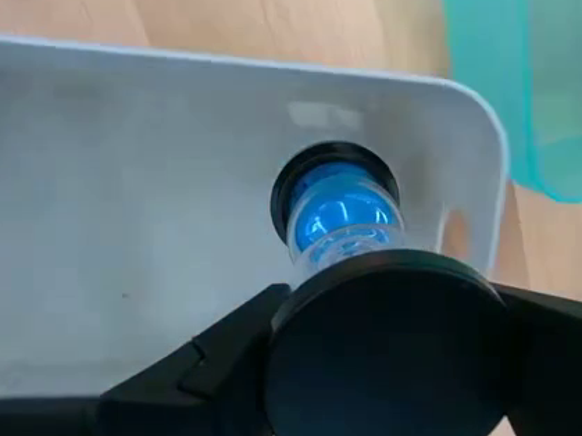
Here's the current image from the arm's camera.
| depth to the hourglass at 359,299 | 7 centimetres |
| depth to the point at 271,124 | 20 centimetres |
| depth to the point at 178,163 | 20 centimetres |
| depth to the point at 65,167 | 19 centimetres |
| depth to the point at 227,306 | 21 centimetres |
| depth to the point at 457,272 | 7 centimetres |
